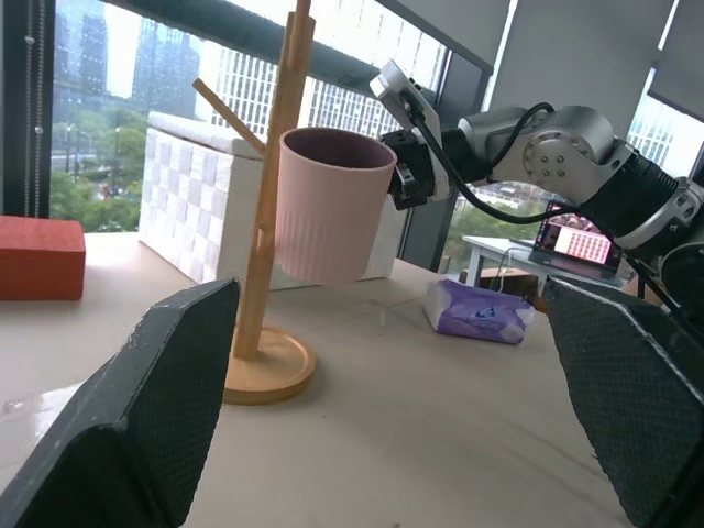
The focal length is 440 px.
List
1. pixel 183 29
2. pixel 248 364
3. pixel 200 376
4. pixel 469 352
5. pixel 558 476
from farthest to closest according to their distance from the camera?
pixel 183 29
pixel 469 352
pixel 248 364
pixel 558 476
pixel 200 376

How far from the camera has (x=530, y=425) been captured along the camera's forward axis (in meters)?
0.38

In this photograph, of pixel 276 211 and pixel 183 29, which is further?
pixel 183 29

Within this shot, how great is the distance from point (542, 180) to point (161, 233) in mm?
487

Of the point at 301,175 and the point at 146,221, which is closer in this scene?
the point at 301,175

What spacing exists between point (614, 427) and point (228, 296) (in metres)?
0.07

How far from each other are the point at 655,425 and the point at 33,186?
91.7cm

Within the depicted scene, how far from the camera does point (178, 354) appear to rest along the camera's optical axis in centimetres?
6.8

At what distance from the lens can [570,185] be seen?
356 mm

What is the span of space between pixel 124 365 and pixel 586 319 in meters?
0.08

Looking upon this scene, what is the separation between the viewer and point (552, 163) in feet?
1.16

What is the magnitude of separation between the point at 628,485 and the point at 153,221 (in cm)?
64.9

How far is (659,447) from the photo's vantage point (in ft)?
0.20

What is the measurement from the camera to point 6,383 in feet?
0.94

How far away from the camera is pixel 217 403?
8.6cm

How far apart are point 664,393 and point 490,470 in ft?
0.95

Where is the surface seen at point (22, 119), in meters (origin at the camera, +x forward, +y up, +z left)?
(0.693, 0.239, 0.540)

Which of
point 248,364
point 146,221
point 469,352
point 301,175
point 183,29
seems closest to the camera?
point 301,175

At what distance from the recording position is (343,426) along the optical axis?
12.97 inches

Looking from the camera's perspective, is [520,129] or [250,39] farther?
[250,39]

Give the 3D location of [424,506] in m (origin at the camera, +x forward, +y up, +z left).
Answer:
(0.265, -0.148, -0.042)

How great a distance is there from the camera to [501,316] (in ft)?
1.83

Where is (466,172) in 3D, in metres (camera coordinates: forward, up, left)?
(0.387, 0.084, -0.100)
